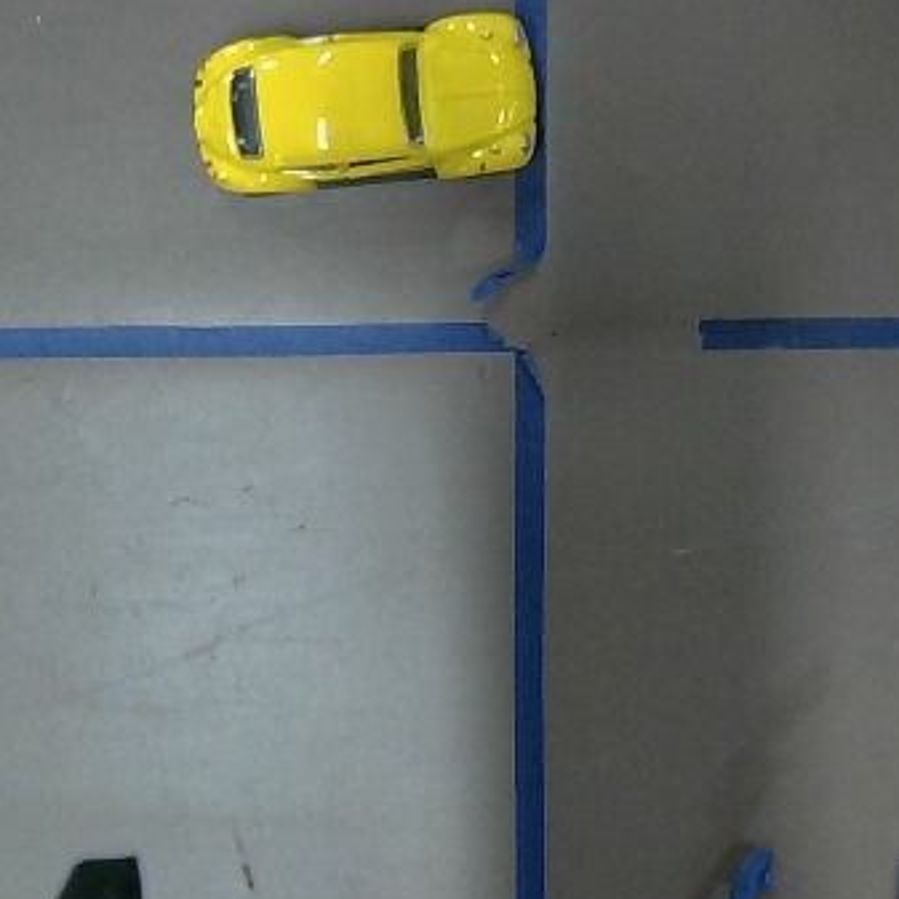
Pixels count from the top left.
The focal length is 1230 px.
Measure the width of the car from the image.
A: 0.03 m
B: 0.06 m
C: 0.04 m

C

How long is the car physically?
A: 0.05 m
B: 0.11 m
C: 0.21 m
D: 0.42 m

B

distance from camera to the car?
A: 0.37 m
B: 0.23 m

A

